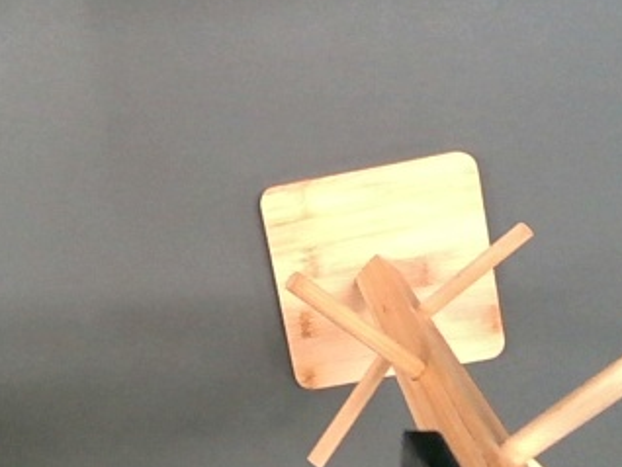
[request] Is point [253, 387] more in the foreground than point [419, 397]? Answer yes or no.
[reply] No
[request] In this picture, how far from the camera is point [106, 276]?
[reply] 58.2cm
[request] Tell me how far into the scene point [288, 403] sits, measured from the camera.
[reply] 61.1cm
